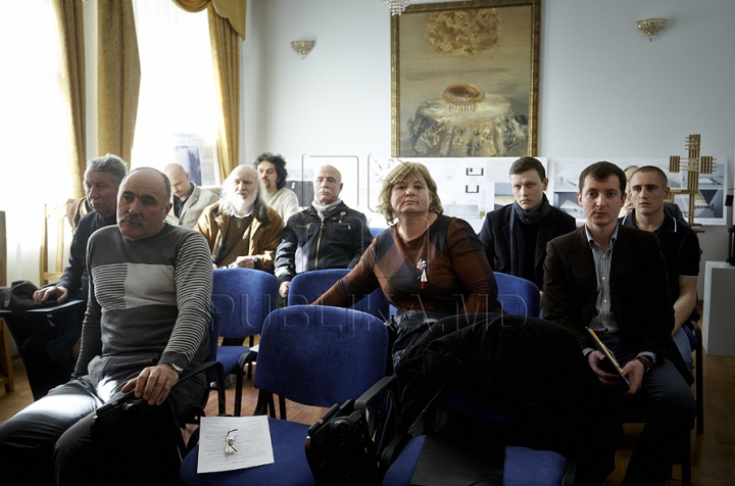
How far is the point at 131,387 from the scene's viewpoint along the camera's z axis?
1818mm

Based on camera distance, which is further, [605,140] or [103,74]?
[605,140]

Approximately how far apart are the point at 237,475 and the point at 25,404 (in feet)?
7.39

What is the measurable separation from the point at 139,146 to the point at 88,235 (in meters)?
2.34

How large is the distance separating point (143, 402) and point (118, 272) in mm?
587

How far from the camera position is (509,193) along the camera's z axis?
6199 mm

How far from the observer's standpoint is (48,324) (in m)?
2.50

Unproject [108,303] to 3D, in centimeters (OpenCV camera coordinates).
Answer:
(-98, 23, 208)

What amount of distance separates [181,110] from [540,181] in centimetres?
394

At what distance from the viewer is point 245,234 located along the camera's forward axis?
379 centimetres

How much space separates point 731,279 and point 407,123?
11.9 feet

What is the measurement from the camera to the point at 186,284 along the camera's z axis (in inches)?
80.0

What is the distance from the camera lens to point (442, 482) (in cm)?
153

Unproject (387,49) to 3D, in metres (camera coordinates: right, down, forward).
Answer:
(0.23, -2.27, 6.41)

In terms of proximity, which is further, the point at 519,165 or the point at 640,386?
the point at 519,165

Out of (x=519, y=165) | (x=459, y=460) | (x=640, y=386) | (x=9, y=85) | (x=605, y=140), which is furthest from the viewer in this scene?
(x=605, y=140)

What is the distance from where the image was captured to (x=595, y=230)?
7.41ft

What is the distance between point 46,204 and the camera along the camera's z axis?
155 inches

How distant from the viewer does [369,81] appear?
6492 millimetres

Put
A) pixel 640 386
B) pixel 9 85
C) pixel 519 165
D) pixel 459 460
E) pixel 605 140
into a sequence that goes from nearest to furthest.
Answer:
pixel 459 460, pixel 640 386, pixel 519 165, pixel 9 85, pixel 605 140

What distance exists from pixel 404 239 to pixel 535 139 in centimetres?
431

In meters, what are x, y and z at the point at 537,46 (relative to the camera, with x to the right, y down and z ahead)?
(1.87, -2.16, 6.01)

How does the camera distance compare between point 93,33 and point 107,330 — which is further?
point 93,33
